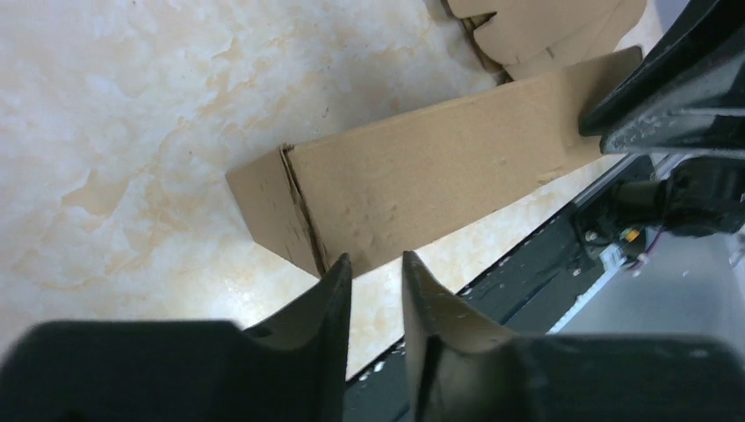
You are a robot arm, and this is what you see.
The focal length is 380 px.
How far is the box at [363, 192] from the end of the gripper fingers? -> Roughly 1.2 in.
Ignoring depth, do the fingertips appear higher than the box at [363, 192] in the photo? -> No.
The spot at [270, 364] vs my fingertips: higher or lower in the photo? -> Lower.
